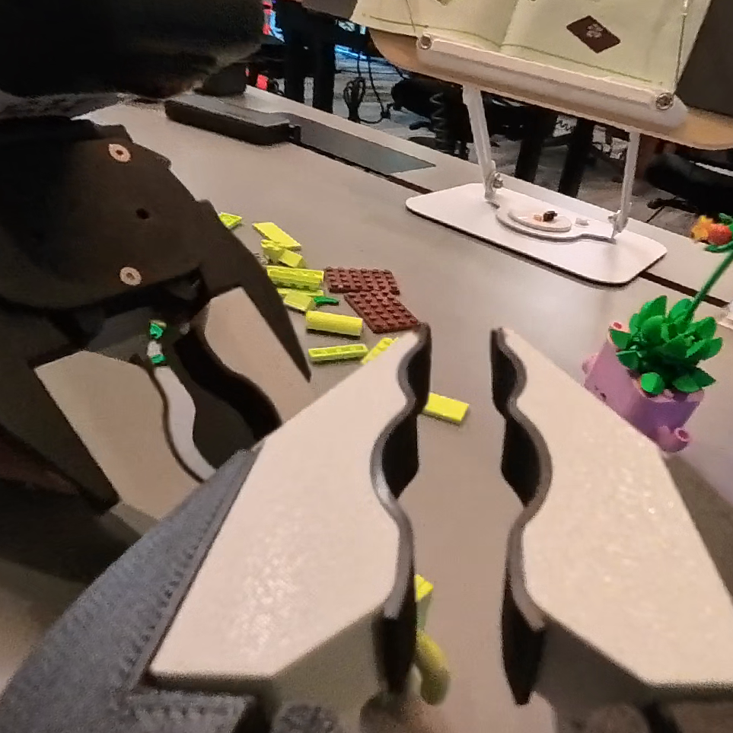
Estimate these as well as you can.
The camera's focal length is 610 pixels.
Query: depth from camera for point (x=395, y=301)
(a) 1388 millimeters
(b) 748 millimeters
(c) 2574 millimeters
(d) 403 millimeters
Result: d
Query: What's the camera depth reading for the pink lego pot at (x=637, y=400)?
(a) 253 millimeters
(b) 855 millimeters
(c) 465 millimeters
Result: a
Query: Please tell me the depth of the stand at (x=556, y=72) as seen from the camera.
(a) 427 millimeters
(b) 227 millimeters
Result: a
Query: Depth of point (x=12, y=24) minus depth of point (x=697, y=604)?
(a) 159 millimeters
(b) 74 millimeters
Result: b
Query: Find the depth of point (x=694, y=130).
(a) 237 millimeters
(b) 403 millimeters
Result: b
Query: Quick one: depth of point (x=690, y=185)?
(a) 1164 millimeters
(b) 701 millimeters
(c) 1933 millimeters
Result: c
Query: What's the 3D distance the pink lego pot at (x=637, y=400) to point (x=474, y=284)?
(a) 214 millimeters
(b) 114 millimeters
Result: a
